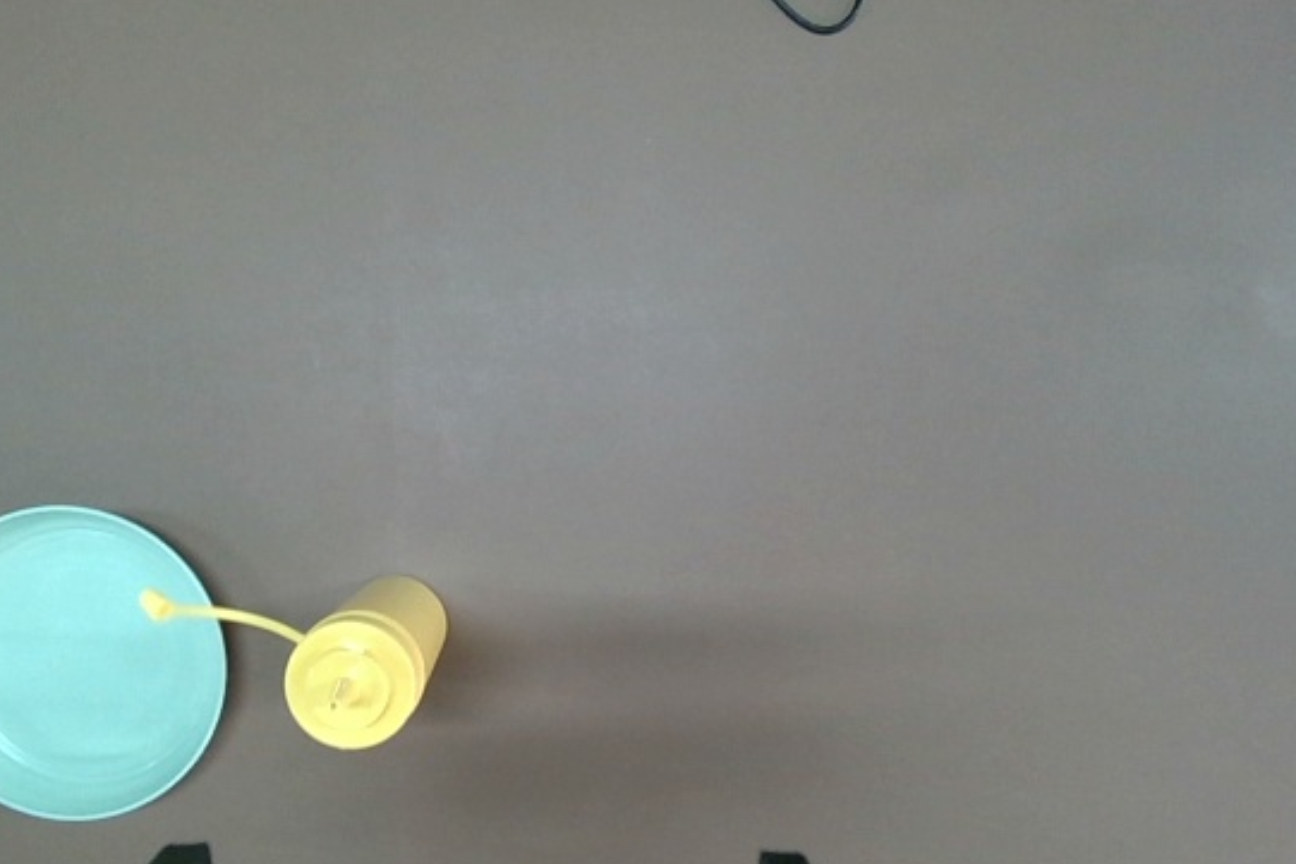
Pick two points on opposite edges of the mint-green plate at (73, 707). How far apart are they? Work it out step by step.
Actual span ≈ 19.7 cm
Edges: (67, 508), (67, 819)
Apparent span = 819 - 508 = 311 px
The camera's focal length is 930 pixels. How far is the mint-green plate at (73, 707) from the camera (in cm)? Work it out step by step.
Distance = focal length × actual span / apparent span = 930 × 19.7 / 311 = 58.9 cm
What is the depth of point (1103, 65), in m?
0.564
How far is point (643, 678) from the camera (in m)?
0.594
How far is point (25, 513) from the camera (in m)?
0.563
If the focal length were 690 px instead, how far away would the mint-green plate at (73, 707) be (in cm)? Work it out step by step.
Distance = focal length × actual span / apparent span = 690 × 19.7 / 311 = 43.7 cm
